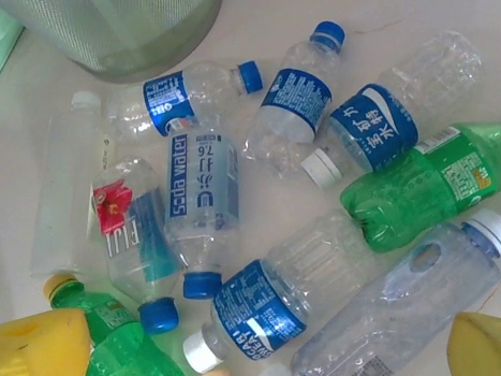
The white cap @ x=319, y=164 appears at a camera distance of 34.0 cm.
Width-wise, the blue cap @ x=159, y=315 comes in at 3.0 cm.
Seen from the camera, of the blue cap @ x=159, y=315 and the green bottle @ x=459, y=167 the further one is the blue cap.
